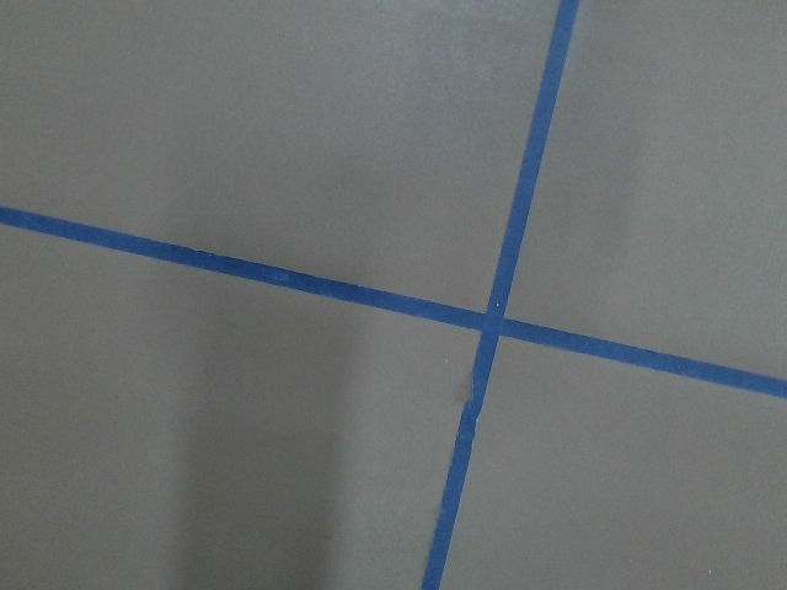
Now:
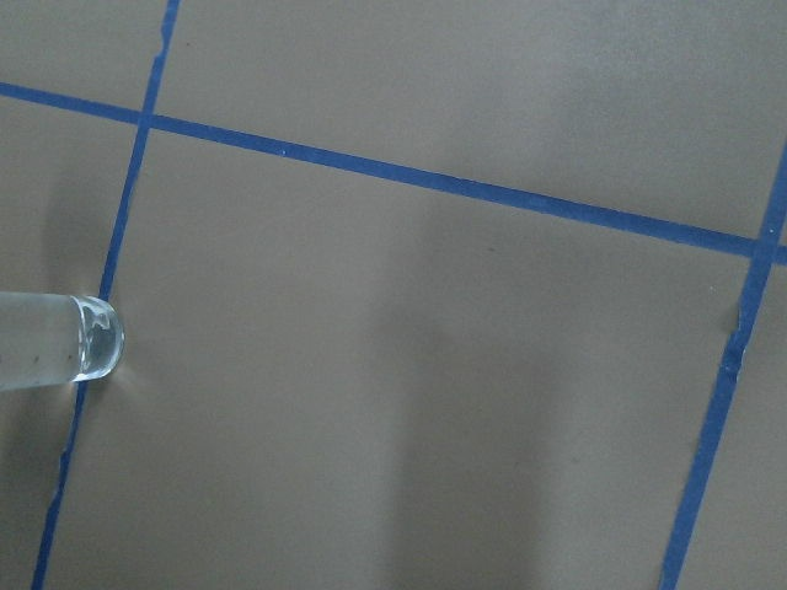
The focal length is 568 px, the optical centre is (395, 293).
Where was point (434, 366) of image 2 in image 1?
[180, 453]
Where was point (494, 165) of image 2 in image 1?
[233, 236]
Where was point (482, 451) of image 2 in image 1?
[236, 537]
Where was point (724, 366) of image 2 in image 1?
[461, 435]
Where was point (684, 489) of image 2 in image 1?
[429, 554]
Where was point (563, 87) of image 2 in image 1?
[300, 156]
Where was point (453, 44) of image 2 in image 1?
[181, 101]
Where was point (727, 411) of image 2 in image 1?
[464, 476]
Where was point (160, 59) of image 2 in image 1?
out of view
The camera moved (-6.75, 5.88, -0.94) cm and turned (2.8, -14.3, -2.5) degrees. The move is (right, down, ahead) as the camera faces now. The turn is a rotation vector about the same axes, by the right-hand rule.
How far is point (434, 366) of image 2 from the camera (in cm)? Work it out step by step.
Same point in image 1: (180, 453)
Lens distortion: small
Corrected for the turn = (180, 453) rotated by (-2.8, 14.3, 2.5) degrees = (322, 467)
Shift in x = 322 - 434 = -112 px
Pixels from centre = 322 - 395 = -73 px
Depth = (focal length · move right - pixels from centre · move ahead) / shift = (568 · (-6.75) - (-73) · (-0.94)) / (-112) = (-3834 - 68.62) / (-112) = -3902.62 / (-112) = 34.8 cm
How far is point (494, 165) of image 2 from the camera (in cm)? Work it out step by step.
Same point in image 1: (233, 236)
Lens distortion: small
Corrected for the turn = (233, 236) rotated by (-2.8, 14.3, 2.5) degrees = (381, 262)
Shift in x = 381 - 494 = -113 px
Pixels from centre = 381 - 395 = -14 px
Depth = (focal length · move right - pixels from centre · move ahead) / shift = (568 · (-6.75) - (-14) · (-0.94)) / (-113) = (-3834 - 13.16) / (-113) = -3847.16 / (-113) = 34.0 cm
